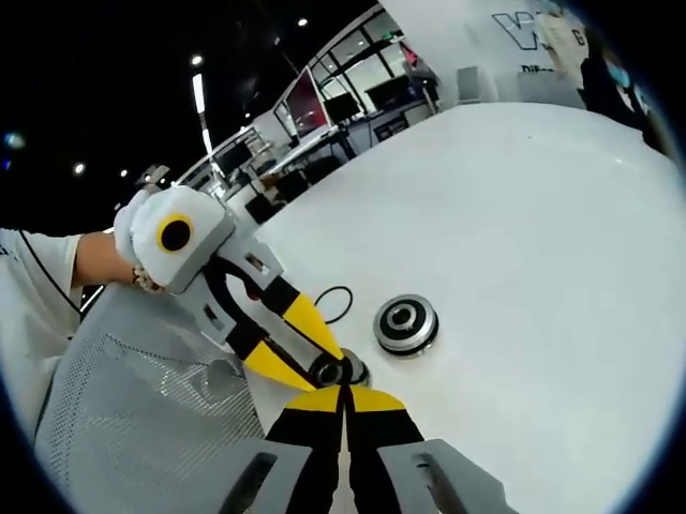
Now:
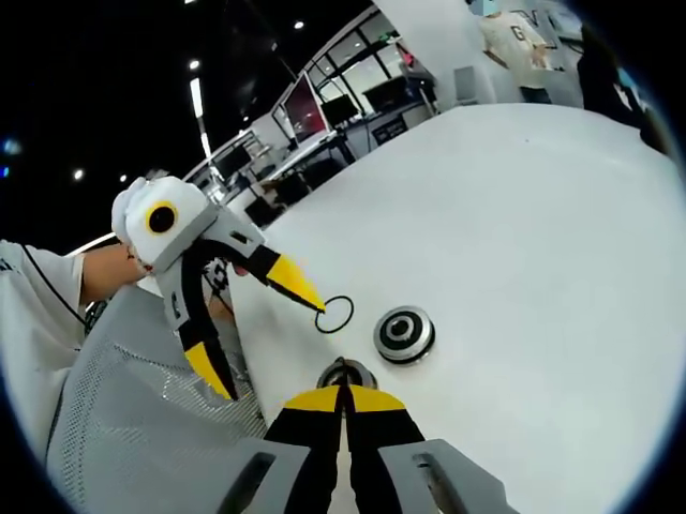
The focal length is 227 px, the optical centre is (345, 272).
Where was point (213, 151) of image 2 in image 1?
[215, 147]
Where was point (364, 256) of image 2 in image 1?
[364, 247]
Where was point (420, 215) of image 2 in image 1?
[421, 208]
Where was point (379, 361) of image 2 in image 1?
[379, 352]
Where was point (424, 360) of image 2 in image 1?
[426, 352]
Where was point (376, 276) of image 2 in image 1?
[376, 267]
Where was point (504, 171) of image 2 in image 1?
[506, 166]
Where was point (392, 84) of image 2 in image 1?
[395, 82]
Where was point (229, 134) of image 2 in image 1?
[231, 130]
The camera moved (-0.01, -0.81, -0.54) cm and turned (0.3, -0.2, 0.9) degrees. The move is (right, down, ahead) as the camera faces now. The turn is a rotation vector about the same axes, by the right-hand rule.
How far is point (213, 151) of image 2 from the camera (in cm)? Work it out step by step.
Same point in image 1: (215, 147)
Lens distortion: too large to triangulate
Depth by eye ~ 342.4 cm
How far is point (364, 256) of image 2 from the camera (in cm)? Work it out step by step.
Same point in image 1: (364, 247)
Lens distortion: small
Corrected for the turn = (364, 247) rotated by (-0.3, 0.2, -0.9) degrees = (364, 248)
Parallax in y = 248 - 256 = -8 px, too small to triangulate
Depth by eye ~ 25.5 cm
